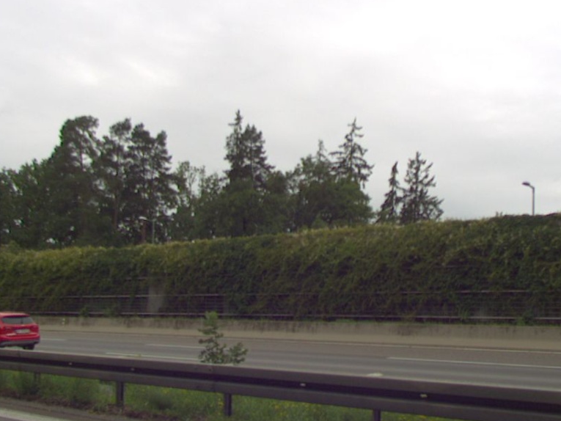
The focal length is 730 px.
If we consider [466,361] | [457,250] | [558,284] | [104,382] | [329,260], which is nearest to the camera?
[104,382]

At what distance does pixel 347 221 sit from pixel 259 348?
45723 mm

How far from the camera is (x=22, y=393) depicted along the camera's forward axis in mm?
10564

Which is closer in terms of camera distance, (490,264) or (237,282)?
(490,264)

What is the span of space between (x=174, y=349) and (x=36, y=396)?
20.9 meters

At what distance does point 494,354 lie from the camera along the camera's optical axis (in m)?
25.5

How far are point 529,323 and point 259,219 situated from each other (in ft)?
129

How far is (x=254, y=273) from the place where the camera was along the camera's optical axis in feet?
117

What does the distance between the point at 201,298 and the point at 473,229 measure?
15.7 metres

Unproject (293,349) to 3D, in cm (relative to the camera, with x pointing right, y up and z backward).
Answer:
(57, -561, -3002)

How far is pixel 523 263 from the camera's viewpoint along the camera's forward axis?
2730 cm

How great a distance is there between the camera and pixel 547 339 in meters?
24.5

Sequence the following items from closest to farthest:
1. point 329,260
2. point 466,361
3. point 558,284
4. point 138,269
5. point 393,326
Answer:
point 466,361
point 558,284
point 393,326
point 329,260
point 138,269

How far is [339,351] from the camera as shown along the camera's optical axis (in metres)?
28.4

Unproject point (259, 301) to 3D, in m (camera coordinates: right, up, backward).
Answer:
(-1.03, -4.41, -35.86)

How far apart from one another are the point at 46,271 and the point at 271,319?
1933 centimetres

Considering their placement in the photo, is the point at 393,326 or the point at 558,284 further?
the point at 393,326

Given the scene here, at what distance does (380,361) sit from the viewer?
23.4m

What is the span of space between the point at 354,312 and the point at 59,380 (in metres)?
23.3

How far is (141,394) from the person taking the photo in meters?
10.4

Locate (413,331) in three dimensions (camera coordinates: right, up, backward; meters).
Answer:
(5.18, -4.57, -27.95)

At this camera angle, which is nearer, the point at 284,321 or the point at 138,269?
the point at 284,321

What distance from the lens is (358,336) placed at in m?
29.4
